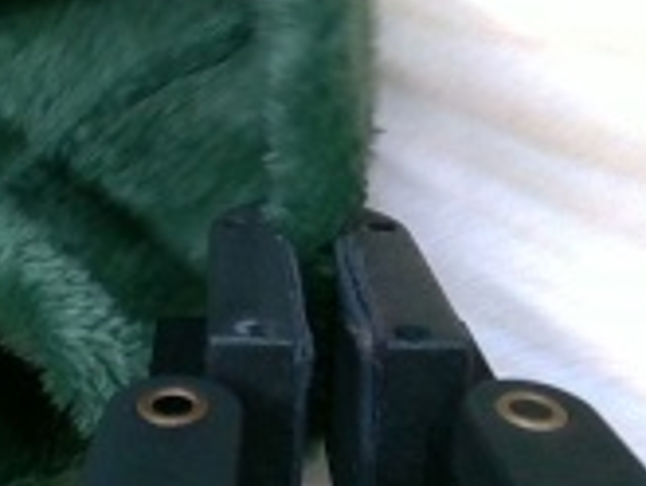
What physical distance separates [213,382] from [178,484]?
13mm

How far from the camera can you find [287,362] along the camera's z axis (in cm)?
7.4

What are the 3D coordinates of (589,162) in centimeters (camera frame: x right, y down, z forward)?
(4.2, -1.3, 14.2)

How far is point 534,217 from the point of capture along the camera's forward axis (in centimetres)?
13.8

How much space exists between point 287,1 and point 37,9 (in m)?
0.046

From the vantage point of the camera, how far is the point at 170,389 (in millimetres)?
70

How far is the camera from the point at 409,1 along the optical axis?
0.509ft

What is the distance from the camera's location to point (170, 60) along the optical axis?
11.5cm

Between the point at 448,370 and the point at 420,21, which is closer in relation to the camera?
the point at 448,370

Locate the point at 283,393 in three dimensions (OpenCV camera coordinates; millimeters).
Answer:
(-4, 13, 74)

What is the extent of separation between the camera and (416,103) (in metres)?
0.146

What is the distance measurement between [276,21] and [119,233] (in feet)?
0.125

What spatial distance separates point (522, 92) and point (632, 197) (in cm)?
2.5

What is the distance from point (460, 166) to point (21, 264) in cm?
7.5

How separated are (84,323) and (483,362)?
44mm

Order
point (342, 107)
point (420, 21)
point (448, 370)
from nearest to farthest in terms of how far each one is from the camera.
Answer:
1. point (448, 370)
2. point (342, 107)
3. point (420, 21)

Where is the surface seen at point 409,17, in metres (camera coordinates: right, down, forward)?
(0.015, -0.040, 0.154)

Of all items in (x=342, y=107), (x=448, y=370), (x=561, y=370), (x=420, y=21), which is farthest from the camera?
(x=420, y=21)

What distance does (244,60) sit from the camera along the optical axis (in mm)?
114

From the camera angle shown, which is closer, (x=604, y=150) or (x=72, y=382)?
(x=72, y=382)

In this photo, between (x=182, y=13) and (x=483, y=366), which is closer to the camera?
(x=483, y=366)

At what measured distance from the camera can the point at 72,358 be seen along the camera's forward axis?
0.093 metres

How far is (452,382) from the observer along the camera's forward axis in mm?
76
